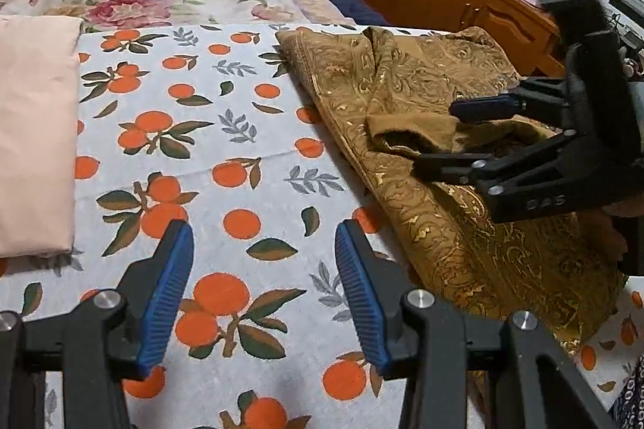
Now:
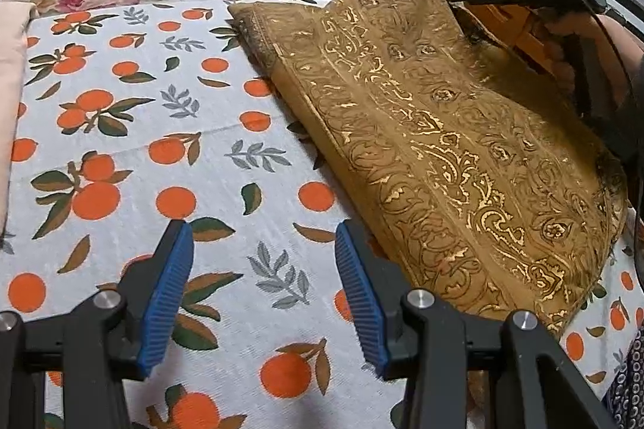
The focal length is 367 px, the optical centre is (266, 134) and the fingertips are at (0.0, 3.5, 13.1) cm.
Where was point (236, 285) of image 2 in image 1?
[300, 300]
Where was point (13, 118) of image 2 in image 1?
[73, 136]
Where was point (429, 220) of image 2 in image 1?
[452, 257]
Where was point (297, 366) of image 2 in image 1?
[354, 372]
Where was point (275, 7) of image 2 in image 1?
[319, 35]
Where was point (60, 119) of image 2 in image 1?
[120, 138]
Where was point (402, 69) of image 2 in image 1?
[436, 108]
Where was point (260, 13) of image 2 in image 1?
[304, 41]
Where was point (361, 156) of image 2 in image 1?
[392, 197]
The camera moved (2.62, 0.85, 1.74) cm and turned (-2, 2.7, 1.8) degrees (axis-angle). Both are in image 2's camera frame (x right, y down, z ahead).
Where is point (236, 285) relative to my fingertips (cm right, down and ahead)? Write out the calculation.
In image 1: (300, 300)
Lens distortion: too large to triangulate
Depth by eye ≈ 16.3 cm
Right of the camera ≈ -1.4 cm
Down from the camera ≈ 7.2 cm
Offset = (right, down, depth) − fingertips = (-1.4, 7.2, 16.3) − (0.0, 3.5, 13.1) = (-1.4, 3.7, 3.2) cm
If I closed now, would that point be between the fingertips? no
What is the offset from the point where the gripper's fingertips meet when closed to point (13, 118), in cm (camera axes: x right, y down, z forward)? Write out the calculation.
In image 1: (73, 136)
Lens distortion: too large to triangulate
Depth by eye ≈ 19.9 cm
Right of the camera ≈ -16.6 cm
Down from the camera ≈ -1.1 cm
Offset = (right, down, depth) − fingertips = (-16.6, -1.1, 19.9) − (0.0, 3.5, 13.1) = (-16.6, -4.6, 6.8) cm
If I closed now, would that point be between the fingertips? no
